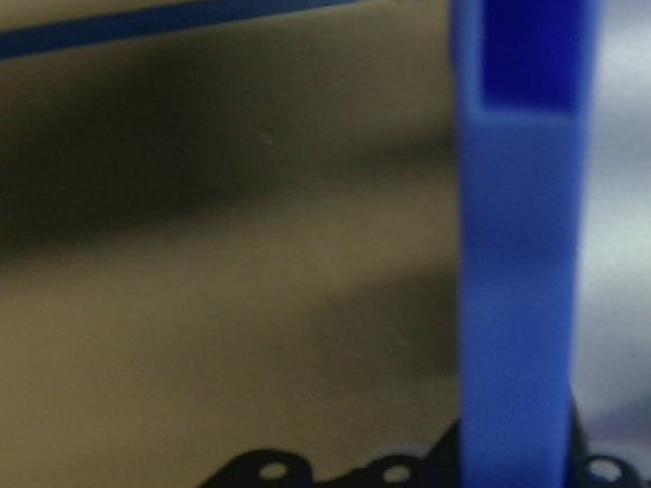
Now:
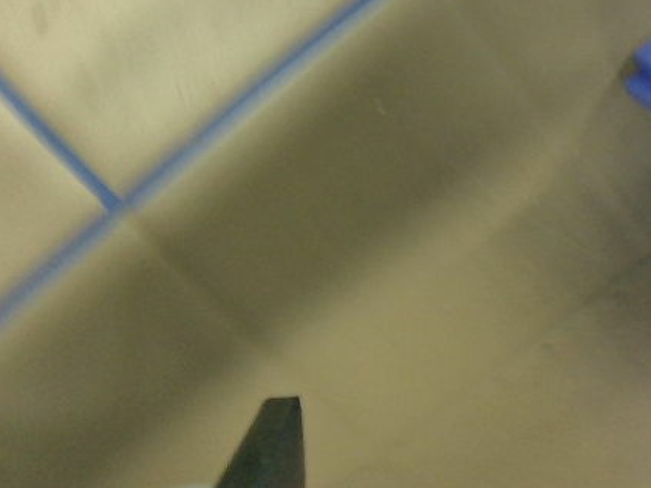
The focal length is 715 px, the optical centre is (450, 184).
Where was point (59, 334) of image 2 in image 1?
out of view
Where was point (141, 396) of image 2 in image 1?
out of view
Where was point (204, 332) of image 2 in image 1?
out of view
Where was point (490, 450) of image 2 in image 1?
out of view
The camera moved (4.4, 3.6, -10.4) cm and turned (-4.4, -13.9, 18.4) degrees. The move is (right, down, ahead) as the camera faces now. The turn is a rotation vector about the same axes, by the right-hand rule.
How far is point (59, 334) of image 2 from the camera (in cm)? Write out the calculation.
Match in image 1: out of view, so can't triangulate
Estimated depth ≈ 44.5 cm
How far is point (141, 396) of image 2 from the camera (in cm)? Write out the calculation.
Match in image 1: out of view, so can't triangulate
Estimated depth ≈ 46.2 cm
